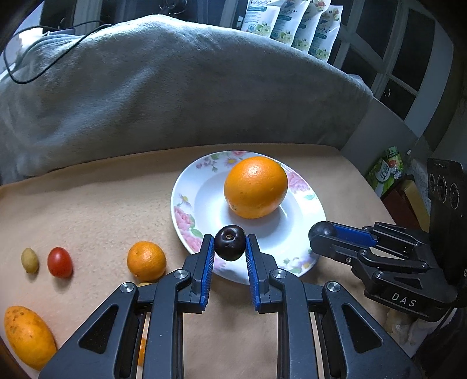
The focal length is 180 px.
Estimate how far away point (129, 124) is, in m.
0.17
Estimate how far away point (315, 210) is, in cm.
20.7
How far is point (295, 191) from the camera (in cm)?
23.0
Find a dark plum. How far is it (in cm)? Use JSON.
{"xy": [230, 243], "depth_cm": 11.1}
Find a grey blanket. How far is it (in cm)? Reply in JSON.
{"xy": [174, 95], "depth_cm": 17.6}
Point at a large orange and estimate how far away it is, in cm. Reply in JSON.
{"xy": [256, 186], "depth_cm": 16.8}
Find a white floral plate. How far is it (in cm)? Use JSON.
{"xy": [201, 201], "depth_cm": 19.9}
